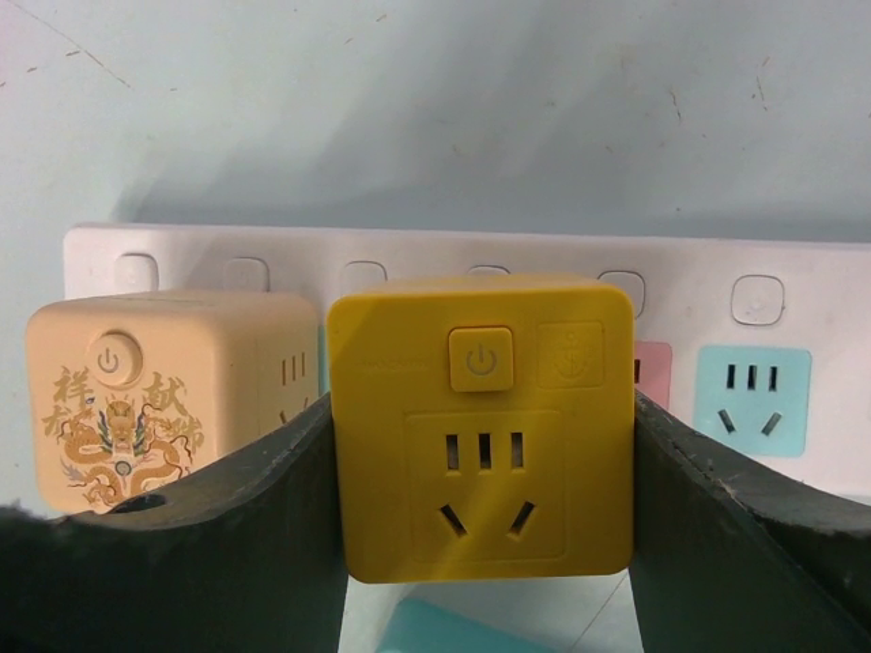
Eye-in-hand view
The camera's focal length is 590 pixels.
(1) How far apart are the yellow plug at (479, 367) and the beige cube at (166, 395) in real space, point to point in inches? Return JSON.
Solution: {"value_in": 3.3}
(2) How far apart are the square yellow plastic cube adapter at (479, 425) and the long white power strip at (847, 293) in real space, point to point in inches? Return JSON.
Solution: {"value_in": 5.2}
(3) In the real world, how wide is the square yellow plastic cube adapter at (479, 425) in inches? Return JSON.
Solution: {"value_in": 2.2}
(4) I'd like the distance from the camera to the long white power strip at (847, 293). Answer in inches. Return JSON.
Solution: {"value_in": 6.9}
